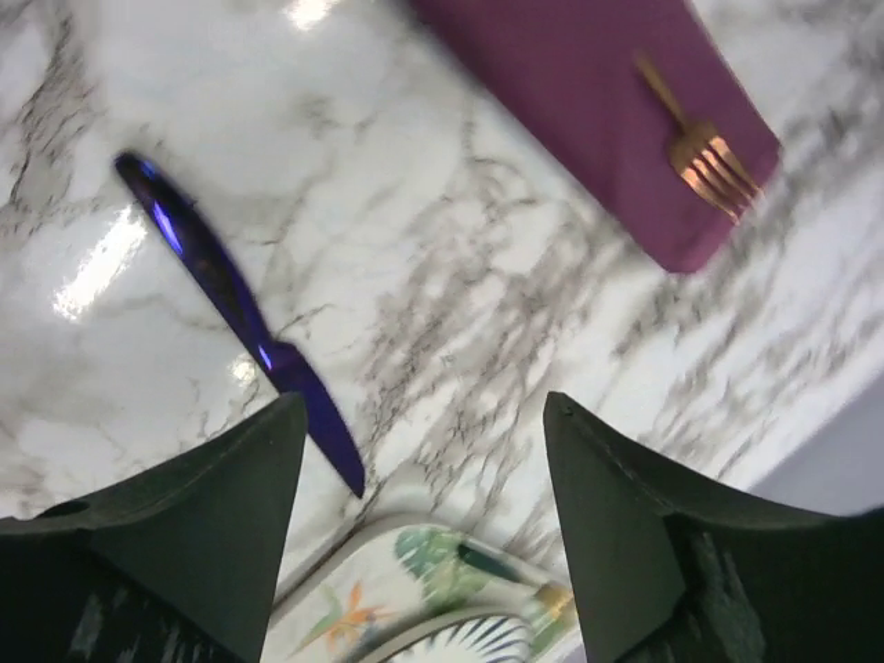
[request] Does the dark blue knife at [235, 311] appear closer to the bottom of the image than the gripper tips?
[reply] No
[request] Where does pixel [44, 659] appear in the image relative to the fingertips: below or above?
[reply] Below
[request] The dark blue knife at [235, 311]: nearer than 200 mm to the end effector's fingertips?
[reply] Yes
